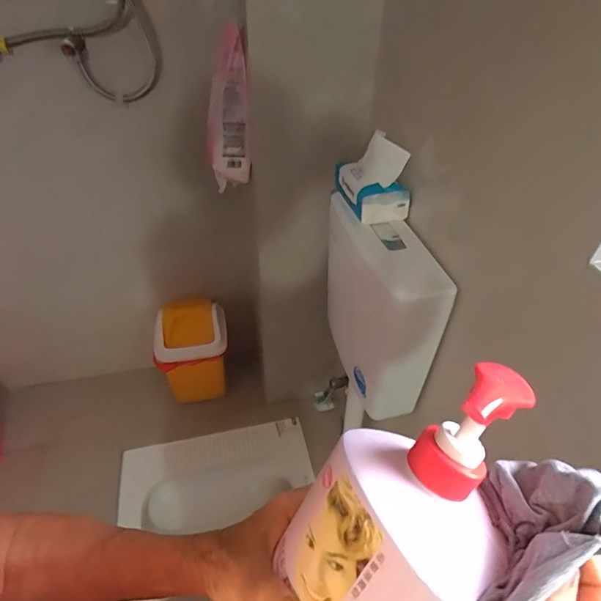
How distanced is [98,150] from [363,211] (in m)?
0.852

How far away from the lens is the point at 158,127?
1135mm

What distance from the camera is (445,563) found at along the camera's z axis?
0.189 meters

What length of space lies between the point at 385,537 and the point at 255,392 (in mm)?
1244

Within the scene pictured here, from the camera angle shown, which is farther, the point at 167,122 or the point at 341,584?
the point at 167,122

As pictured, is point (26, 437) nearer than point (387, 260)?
No

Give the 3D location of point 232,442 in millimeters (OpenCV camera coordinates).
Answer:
(-222, 464, 1365)

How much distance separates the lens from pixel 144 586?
28.8cm

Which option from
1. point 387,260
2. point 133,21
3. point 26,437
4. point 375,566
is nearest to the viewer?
point 375,566

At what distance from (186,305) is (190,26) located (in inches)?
29.94

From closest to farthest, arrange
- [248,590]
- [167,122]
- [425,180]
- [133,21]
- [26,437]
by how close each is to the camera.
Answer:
1. [248,590]
2. [425,180]
3. [133,21]
4. [167,122]
5. [26,437]

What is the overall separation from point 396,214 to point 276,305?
1.905 ft

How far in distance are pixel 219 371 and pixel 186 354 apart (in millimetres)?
185

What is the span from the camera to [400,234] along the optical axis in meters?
0.780

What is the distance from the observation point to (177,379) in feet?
4.566

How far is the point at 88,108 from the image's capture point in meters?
0.987

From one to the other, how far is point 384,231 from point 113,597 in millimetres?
658

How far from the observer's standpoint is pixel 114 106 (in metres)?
1.005

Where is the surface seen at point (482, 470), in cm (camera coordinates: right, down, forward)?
(9.1, 8.5, 20.8)

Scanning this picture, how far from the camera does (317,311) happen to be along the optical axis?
1.253 meters

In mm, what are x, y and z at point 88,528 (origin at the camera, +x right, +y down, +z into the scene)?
(-161, 173, 316)

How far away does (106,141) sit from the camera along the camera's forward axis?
1.135 metres

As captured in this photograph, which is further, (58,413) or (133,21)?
(58,413)
